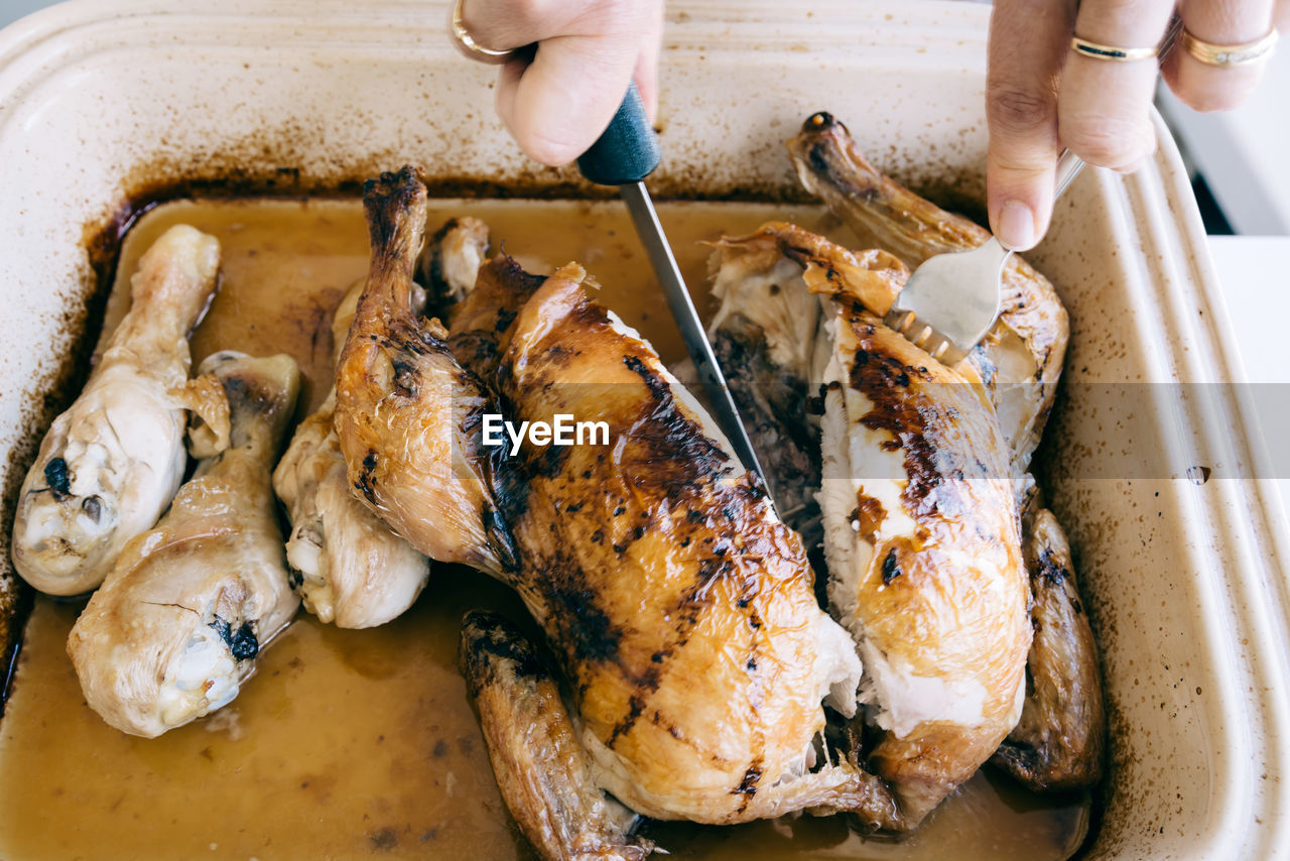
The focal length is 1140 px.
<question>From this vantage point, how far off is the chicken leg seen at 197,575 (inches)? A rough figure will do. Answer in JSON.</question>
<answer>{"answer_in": 13}</answer>
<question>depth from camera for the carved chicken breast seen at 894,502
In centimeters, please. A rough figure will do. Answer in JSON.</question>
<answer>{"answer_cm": 31}</answer>
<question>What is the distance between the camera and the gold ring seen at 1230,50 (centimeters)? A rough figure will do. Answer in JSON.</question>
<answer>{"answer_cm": 26}</answer>
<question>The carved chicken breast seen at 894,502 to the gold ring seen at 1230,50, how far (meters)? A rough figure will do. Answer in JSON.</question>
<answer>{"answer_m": 0.13}</answer>
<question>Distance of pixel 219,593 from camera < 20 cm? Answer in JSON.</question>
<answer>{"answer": false}</answer>
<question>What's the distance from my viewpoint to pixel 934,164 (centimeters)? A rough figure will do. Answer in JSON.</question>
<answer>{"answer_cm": 45}</answer>
